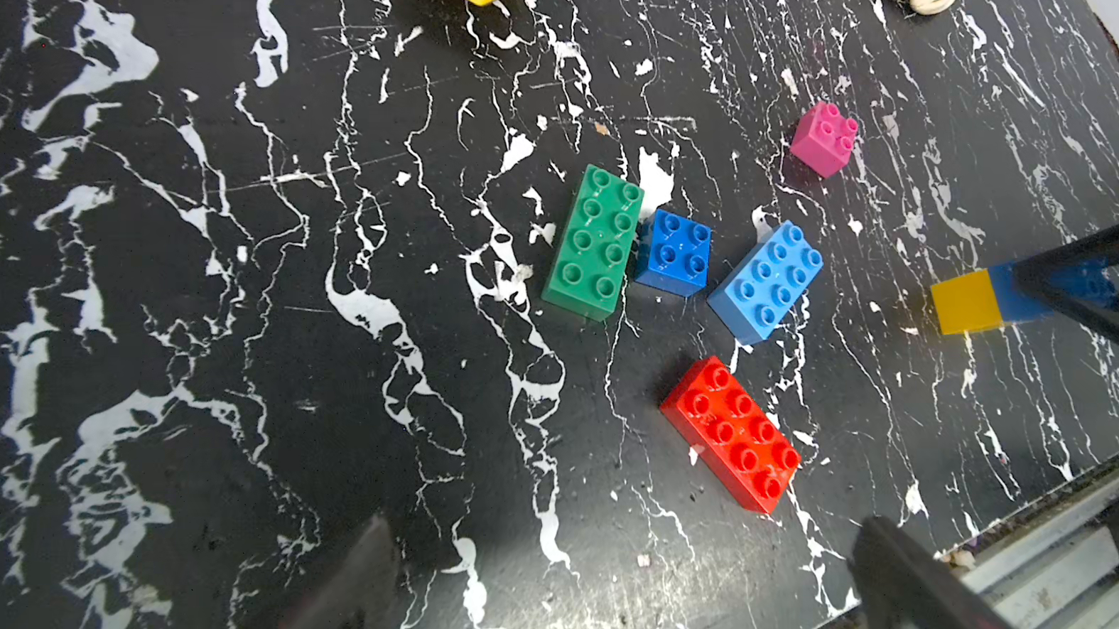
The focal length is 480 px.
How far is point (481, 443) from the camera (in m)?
0.196
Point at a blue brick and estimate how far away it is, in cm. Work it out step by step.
Position in the image: (772, 276)
Edges: (742, 260), (791, 305)
Size in pixels = √((791 − 742)² + (305 − 260)²) = 67 px
Physical size ≈ 3.5 cm
Depth = focal length × physical size ÷ size in pixels = 480 × 3.5 ÷ 67 = 25.1 cm
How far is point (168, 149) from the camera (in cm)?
18.6
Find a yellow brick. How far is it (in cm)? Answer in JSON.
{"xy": [966, 303], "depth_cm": 29.3}
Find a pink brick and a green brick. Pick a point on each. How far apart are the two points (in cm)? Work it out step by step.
Pink brick: pixel (824, 136), depth ≈ 29.3 cm
Green brick: pixel (582, 285), depth ≈ 21.2 cm
Gap in the image plane ≈ 16.5 cm
Depth gap = 29.3 − 21.2 = 8.1 cm
Straight-line distance = √(gap in the image plane² + depth gap²) = √(16.5² + 8.1²) = 18.4 cm
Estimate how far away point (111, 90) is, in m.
0.184
